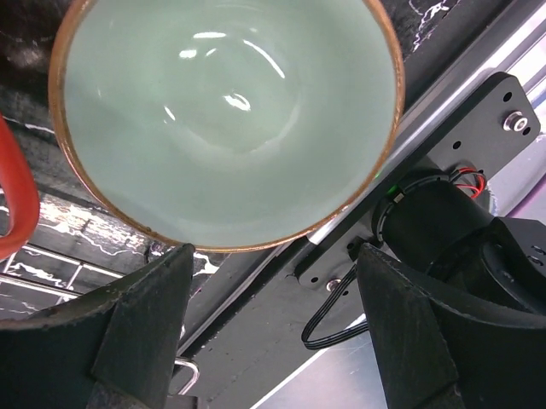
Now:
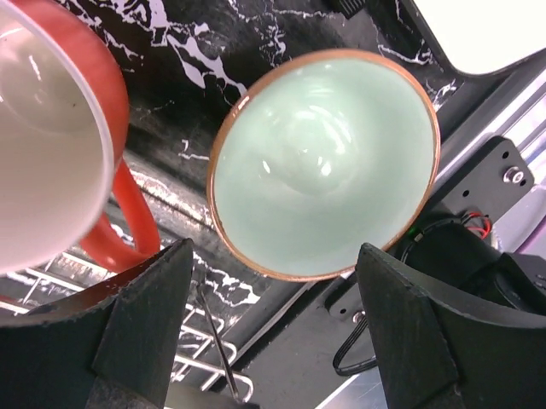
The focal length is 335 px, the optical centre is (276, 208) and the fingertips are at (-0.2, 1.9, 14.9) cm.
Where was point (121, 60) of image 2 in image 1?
out of view
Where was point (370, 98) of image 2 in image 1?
[312, 15]
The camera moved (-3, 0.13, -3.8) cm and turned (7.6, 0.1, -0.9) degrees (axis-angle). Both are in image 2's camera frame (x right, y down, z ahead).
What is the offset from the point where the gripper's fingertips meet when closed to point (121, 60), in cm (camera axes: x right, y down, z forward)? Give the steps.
Match in image 1: out of view, so can't triangulate
Depth ≈ 17.0 cm
Right of the camera ≈ -8.0 cm
Down from the camera ≈ -7.6 cm
From the fingertips = (right, down, depth) - fingertips = (-8.0, -7.6, 17.0) - (-0.2, 1.9, 14.9) = (-7.8, -9.5, 2.1) cm
Between the fingers? no
